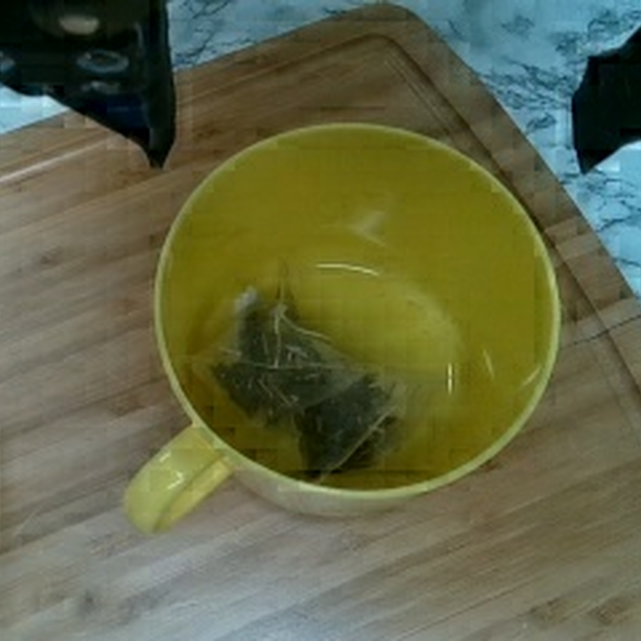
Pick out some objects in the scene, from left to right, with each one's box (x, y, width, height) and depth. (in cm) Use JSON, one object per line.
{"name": "yellow mug", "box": [123, 123, 438, 408], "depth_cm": 28.5}
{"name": "tea bag", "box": [203, 280, 200, 201], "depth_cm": 26.7}

